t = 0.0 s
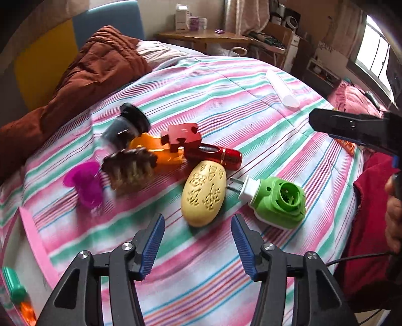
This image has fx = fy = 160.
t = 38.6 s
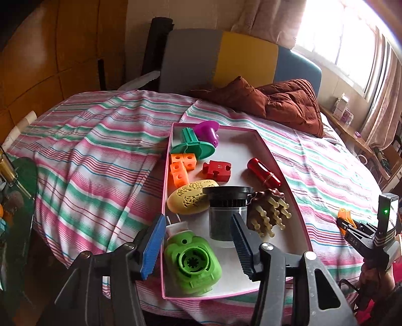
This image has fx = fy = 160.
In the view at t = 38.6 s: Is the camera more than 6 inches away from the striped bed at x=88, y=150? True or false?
True.

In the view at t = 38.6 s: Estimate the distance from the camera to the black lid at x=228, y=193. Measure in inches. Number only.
5.9

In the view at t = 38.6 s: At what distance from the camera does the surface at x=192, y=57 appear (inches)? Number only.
31.2

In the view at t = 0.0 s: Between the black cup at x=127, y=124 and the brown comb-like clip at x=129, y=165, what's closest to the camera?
brown comb-like clip

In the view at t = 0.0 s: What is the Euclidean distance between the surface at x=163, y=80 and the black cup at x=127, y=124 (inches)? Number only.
8.3

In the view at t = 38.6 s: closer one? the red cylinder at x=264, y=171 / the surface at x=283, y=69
red cylinder at x=264, y=171

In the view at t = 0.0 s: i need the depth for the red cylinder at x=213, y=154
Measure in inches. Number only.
7.1

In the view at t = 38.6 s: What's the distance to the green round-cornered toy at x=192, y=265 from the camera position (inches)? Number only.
5.2

